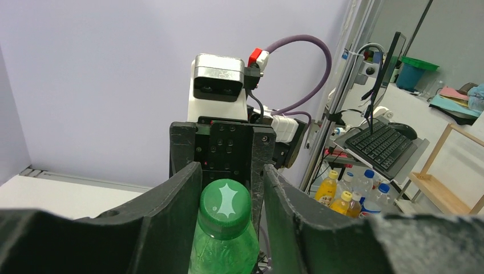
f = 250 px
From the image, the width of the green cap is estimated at 2.8 centimeters.
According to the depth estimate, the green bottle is 14.3 centimeters from the camera.
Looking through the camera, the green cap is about 13.1 centimeters away.
